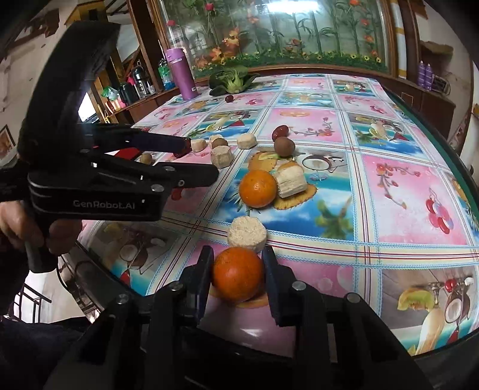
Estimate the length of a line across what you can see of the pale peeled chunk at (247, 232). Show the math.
Physical size ≈ 2.8 cm
Edge pixels: (228, 229), (267, 237)
Size in pixels = √((267 − 228)² + (237 − 229)²) = 40 px
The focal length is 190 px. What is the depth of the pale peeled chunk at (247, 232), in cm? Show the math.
Depth = focal length × physical size ÷ size in pixels = 190 × 2.8 ÷ 40 = 13.3 cm
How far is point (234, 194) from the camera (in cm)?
18.1
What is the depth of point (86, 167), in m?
0.08
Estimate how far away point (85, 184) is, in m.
0.07
